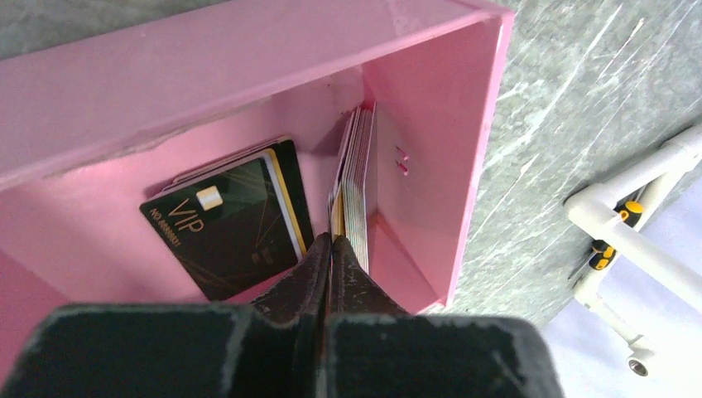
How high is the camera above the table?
It's 0.141 m up.
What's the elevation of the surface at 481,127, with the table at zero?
It's 0.074 m up.
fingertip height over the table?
The tips are 0.053 m up.
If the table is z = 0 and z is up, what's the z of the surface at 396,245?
It's 0.033 m up.
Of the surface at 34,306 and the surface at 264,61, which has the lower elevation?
It's the surface at 34,306.
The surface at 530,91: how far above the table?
It's 0.000 m up.
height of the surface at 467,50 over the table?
It's 0.064 m up.
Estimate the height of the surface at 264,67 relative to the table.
It's 0.059 m up.
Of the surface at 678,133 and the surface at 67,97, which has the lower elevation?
The surface at 678,133 is lower.
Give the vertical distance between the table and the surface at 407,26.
It's 0.062 m up.
